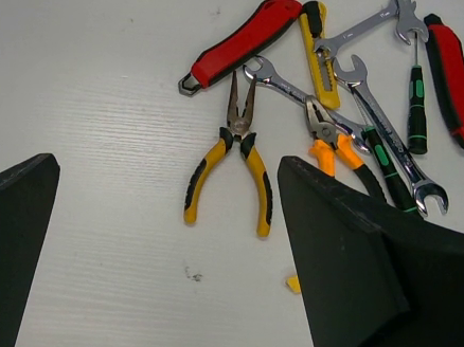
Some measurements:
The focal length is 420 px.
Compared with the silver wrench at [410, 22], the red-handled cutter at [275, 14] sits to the left in the photo.
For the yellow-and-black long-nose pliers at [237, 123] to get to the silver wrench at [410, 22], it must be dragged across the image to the right.
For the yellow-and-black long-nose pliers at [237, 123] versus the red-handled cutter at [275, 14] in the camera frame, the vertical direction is down.
